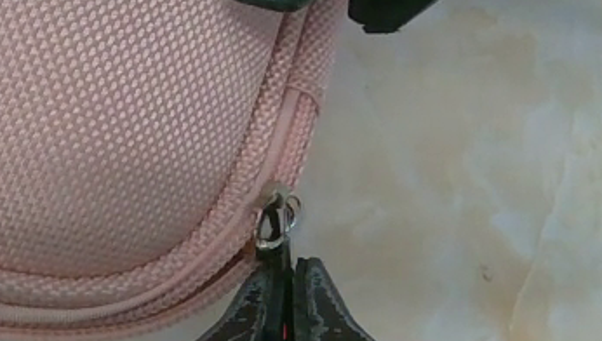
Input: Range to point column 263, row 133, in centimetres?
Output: Close to 13.1 centimetres.
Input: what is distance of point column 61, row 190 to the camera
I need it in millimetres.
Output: Roughly 115 millimetres from the viewpoint.
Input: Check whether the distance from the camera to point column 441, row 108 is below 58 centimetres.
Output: Yes.
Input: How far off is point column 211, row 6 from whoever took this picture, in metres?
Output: Depth: 0.124 metres.
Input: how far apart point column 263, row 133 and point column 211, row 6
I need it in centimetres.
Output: Roughly 2.3 centimetres.
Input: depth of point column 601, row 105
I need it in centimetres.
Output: Looks like 30.1 centimetres.
